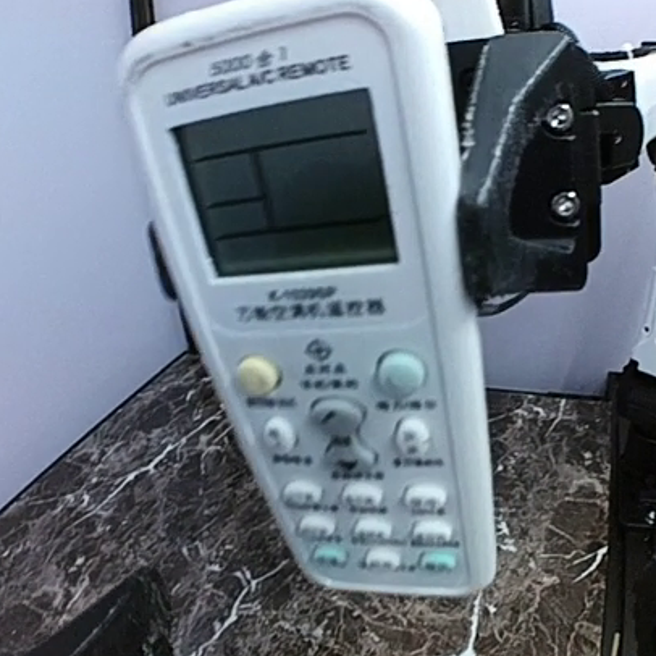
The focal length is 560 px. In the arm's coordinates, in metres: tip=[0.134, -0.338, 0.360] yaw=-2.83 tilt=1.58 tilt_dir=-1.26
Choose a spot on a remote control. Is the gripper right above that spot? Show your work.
Remote control: pixel (293, 110)
Where the gripper would land: (405, 601)
Error right in the picture ≈ -0.010 m
Error up in the picture ≈ 0.008 m
Picture right, in the arm's axes = (cos(yaw), sin(yaw)) = (cos(-2.83), sin(-2.83)) = (-0.952, -0.307)
Picture up, in the arm's axes = (-sin(yaw), cos(yaw)) = (0.307, -0.952)
Move = error right * picture right + error up * picture up = -0.010 * (-0.952, -0.307) + 0.008 * (0.307, -0.952) = (0.012, -0.005) m
New position = tip + move = (0.134, -0.338) + (0.012, -0.005) = (0.146, -0.343) m
Distance to move = sqrt(0.012^2 + (-0.005)^2) = 0.013 m
Lined up (within 0.02 m)? 0.013 < 0.02, so yes
